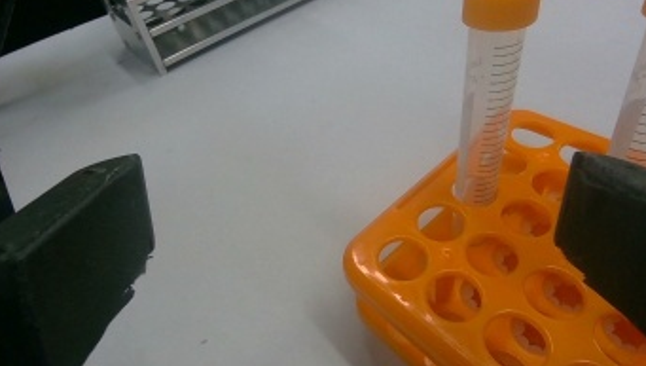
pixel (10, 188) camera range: 300 millimeters
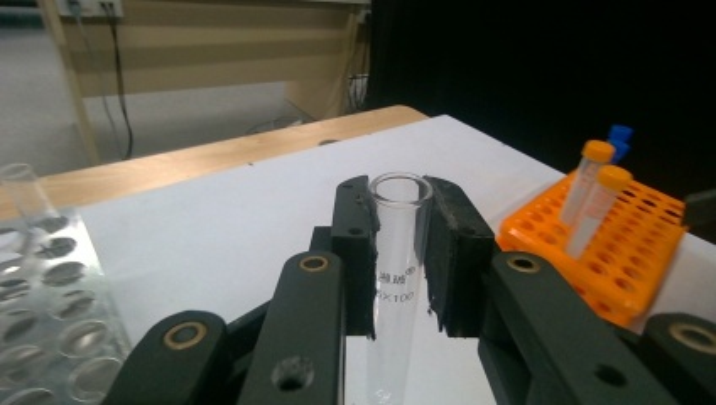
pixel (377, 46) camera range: 1473 millimeters
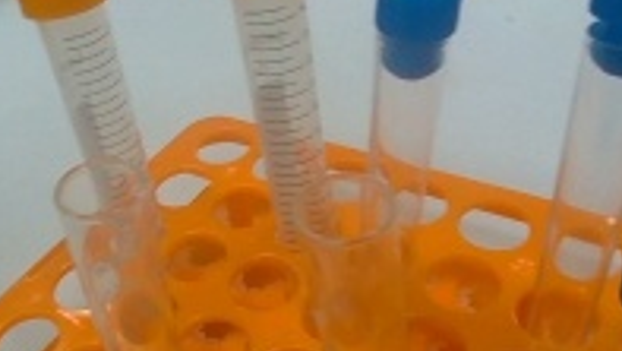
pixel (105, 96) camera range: 166 millimeters
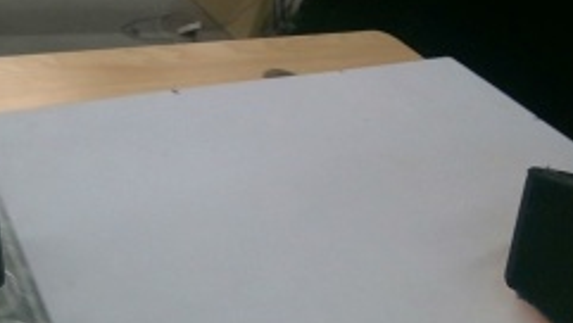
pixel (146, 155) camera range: 347 millimeters
